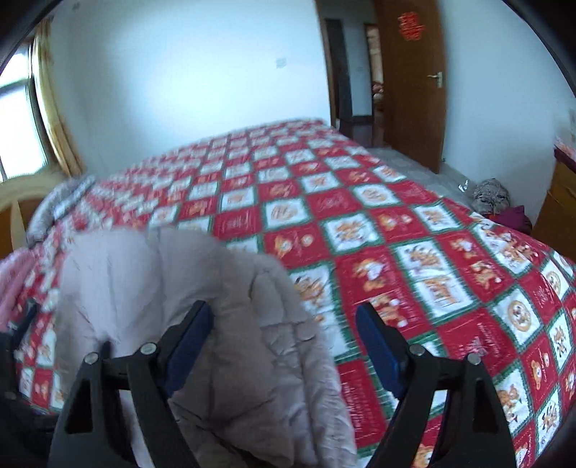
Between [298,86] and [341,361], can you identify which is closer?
[341,361]

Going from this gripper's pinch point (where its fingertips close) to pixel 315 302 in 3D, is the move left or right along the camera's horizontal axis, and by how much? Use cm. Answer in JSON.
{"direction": "right", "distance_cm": 4.1}

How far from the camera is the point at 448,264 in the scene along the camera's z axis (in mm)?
266

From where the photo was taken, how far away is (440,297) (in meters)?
0.232

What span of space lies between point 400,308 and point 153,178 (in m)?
0.938

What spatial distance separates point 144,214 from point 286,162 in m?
0.441

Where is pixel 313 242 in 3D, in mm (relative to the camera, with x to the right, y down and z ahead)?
(50, -7, 352)

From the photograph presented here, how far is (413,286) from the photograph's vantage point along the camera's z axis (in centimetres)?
25.5

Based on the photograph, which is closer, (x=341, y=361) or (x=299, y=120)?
(x=341, y=361)

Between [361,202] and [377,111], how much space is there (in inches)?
168.73

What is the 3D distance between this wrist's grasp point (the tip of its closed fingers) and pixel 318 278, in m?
0.175

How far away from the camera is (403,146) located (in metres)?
2.059

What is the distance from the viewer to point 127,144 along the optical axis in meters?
1.680

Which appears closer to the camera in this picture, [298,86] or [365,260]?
[365,260]

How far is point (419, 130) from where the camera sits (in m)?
1.680

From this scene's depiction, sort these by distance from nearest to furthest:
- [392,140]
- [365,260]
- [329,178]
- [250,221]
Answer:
[365,260] < [250,221] < [329,178] < [392,140]

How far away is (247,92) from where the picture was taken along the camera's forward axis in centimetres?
168.1

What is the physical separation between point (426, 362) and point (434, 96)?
89.89 inches

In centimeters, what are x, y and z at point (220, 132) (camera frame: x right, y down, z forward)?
(-59.9, -111.6, 188.3)

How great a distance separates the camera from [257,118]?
6.136ft

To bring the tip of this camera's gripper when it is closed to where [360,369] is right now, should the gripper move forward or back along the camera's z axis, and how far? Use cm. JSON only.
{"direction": "forward", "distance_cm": 6.7}

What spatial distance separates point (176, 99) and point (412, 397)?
7.632 feet

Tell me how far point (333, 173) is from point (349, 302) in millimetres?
364

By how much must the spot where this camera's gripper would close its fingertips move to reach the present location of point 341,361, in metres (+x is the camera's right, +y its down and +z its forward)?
(0.063, 0.088, 0.079)

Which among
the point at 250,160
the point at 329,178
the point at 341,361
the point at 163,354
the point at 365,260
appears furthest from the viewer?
the point at 250,160

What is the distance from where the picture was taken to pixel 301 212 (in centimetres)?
41.5

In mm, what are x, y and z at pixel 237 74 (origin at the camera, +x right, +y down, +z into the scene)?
(-413, -1589, 1544)
